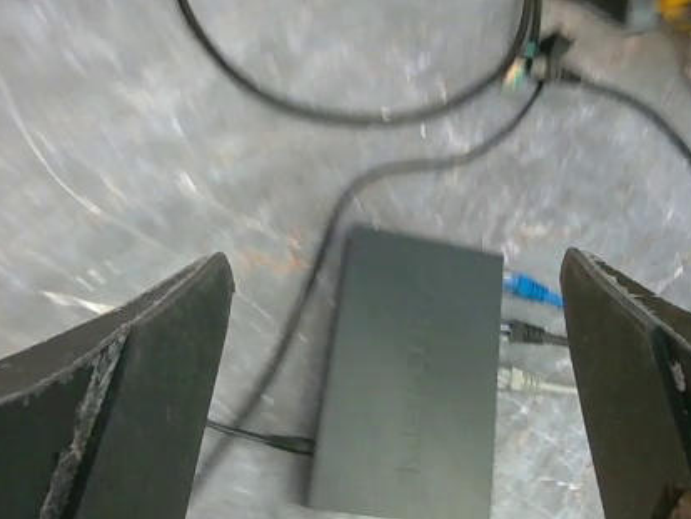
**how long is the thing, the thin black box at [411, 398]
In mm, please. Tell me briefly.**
At its longest, the thin black box at [411, 398] measures roughly 155 mm.

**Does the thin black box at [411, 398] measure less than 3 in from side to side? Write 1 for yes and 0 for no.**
0

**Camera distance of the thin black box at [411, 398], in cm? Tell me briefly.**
The depth of the thin black box at [411, 398] is 36.3 cm.

